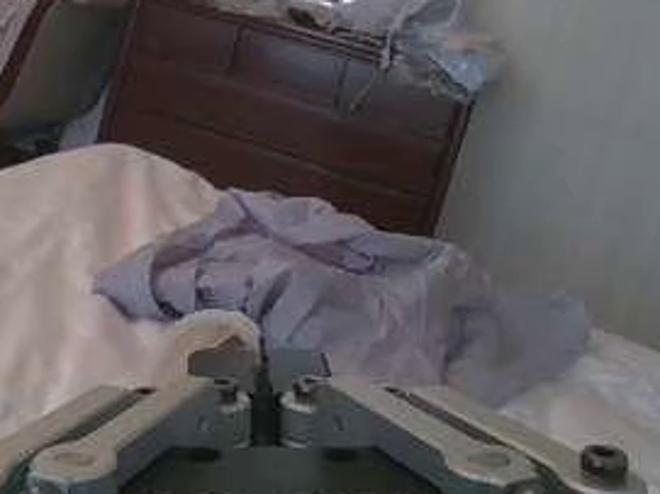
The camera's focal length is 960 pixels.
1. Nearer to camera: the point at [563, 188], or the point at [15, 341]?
the point at [15, 341]
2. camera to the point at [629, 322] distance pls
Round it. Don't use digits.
eleven feet
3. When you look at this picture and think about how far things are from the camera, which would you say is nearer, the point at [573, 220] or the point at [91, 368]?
the point at [91, 368]
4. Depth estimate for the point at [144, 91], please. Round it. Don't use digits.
ten feet
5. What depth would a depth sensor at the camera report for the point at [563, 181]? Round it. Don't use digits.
eleven feet
